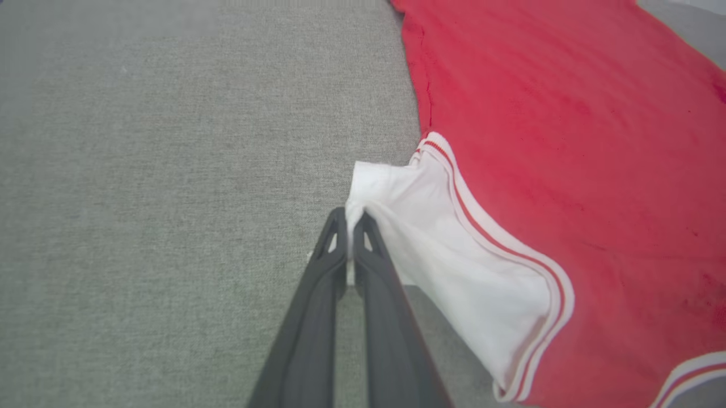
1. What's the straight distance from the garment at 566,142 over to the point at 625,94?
approx 9.6cm
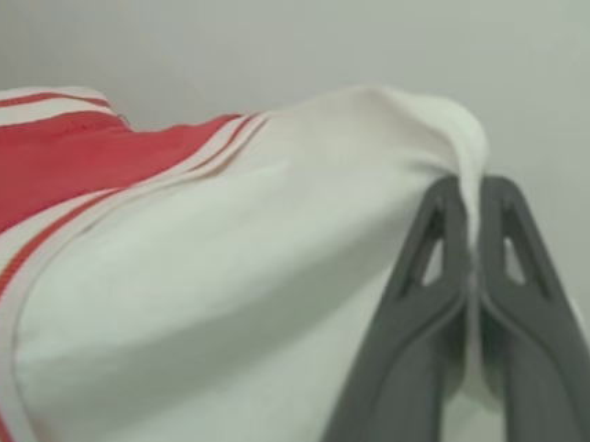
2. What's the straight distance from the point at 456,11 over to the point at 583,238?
approx 13.7cm
